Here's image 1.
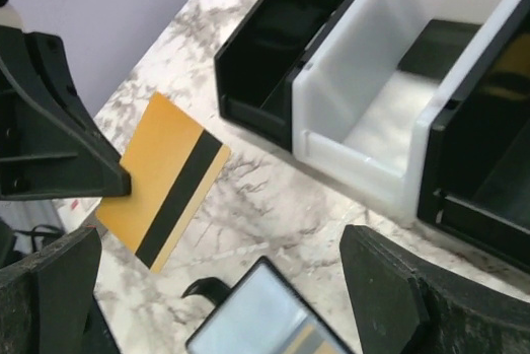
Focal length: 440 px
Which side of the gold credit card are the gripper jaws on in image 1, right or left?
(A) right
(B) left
(A) right

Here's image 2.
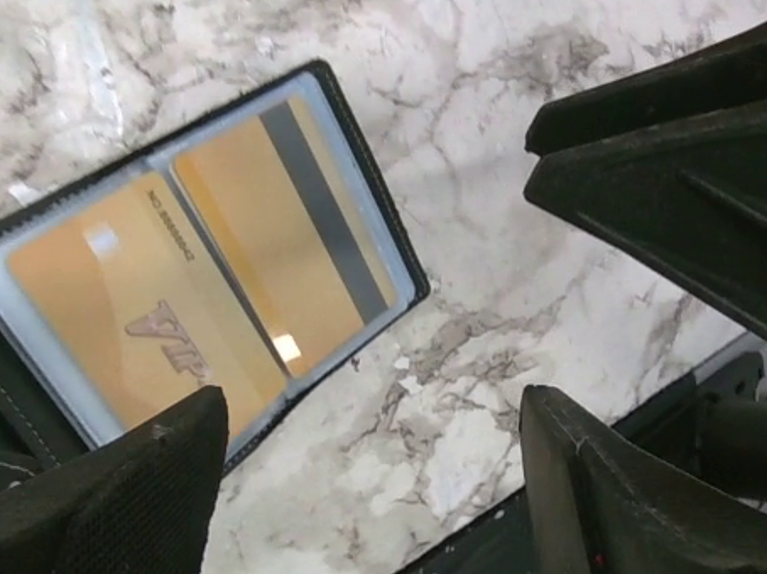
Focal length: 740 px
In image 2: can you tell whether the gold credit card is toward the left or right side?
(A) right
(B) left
(B) left

